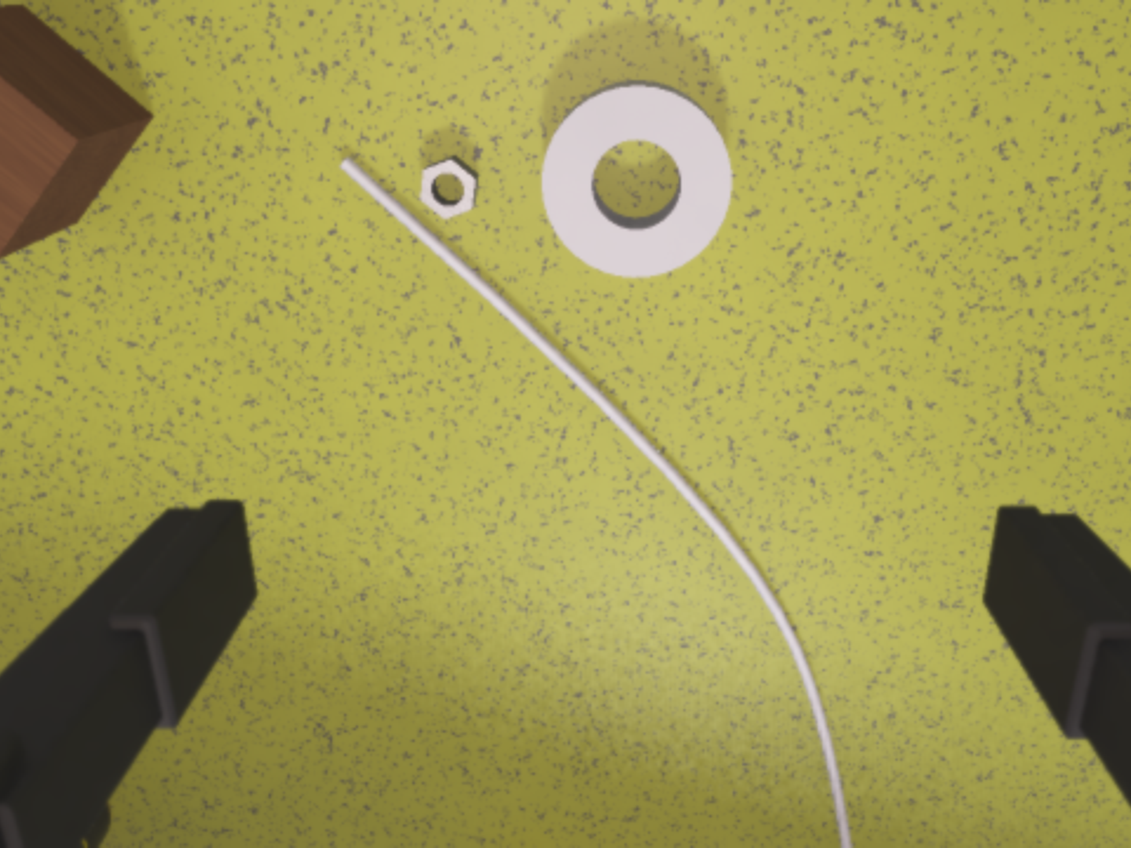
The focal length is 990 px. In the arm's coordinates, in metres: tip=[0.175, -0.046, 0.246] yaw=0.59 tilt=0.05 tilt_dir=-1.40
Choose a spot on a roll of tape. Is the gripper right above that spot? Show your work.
Roll of tape: pixel (620, 232)
Spot straight below the gripper: (632, 174)
Gap right in the image ≈ -0.004 m
Gap up in the image ≈ -0.017 m
Image right, in the arm's axes = (cos(yaw), sin(yaw)) = (cos(0.59), sin(0.59)) = (0.831, 0.556)
Image up, in the arm's axes = (-sin(yaw), cos(yaw)) = (-0.556, 0.831)
Move = gap right * image right + gap up * image up = -0.004 * (0.831, 0.556) + (-0.017) * (-0.556, 0.831) = (0.006, -0.016) m
Target = tip + move = (0.175, -0.046) + (0.006, -0.016) = (0.181, -0.062) m
Distance to move = sqrt(0.006^2 + (-0.016)^2) = 0.017 m
Lined up (within 0.02 m)? 0.017 < 0.02, so yes
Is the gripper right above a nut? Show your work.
Nut: pixel (437, 199)
Spot straight below the gripper: (632, 174)
Gap right in the image ≈ -0.073 m
Gap up in the image ≈ -0.008 m
Image right, in the arm's axes = (cos(yaw), sin(yaw)) = (cos(0.59), sin(0.59)) = (0.831, 0.556)
Image up, in the arm's axes = (-sin(yaw), cos(yaw)) = (-0.556, 0.831)
Move = gap right * image right + gap up * image up = -0.073 * (0.831, 0.556) + (-0.008) * (-0.556, 0.831) = (-0.056, -0.047) m
Target = tip + move = (0.175, -0.046) + (-0.056, -0.047) = (0.119, -0.093) m
Distance to move = sqrt((-0.056)^2 + (-0.047)^2) = 0.073 m
Lined up (within 0.02 m)? 0.073 >= 0.02, so no
